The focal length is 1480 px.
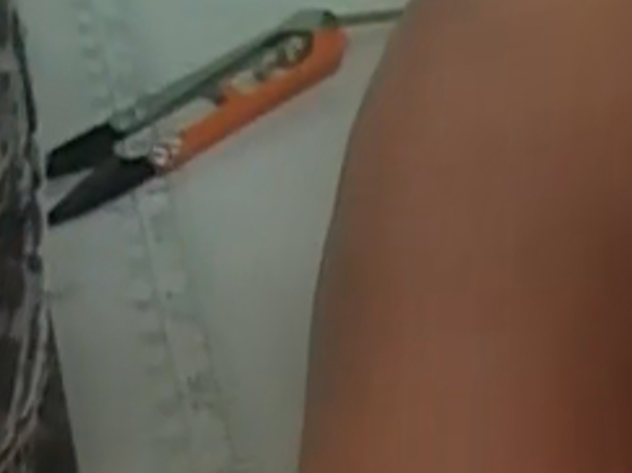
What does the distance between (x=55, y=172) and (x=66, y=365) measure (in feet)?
0.21

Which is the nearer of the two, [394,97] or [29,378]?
[29,378]

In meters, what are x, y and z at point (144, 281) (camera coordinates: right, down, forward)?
(-0.042, 0.011, 0.356)

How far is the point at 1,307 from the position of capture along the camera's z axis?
22.9 centimetres

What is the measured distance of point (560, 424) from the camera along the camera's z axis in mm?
281

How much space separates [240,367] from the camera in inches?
13.47

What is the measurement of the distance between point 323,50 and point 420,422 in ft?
0.52

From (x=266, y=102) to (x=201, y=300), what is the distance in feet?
0.23

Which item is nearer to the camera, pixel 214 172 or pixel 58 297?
pixel 58 297

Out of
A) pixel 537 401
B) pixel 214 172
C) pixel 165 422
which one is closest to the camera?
pixel 537 401

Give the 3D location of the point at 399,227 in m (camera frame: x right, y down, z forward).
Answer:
(0.016, -0.002, 0.295)

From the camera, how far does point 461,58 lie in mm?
296

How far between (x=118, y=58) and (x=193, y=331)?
0.10 metres

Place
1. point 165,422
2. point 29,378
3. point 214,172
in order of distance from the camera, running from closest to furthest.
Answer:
1. point 29,378
2. point 165,422
3. point 214,172

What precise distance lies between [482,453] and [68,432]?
3.89 inches

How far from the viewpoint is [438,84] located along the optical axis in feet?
0.97

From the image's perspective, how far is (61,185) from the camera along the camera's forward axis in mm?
375

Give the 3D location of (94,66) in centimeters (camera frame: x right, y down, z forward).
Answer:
(-6.1, -4.7, 40.5)

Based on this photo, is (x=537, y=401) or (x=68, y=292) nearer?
(x=537, y=401)

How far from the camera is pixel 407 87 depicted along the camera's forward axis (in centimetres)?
30.1

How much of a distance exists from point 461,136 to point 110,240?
10.4 centimetres

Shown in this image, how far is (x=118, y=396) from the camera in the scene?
0.34m

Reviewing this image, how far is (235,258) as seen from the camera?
363mm
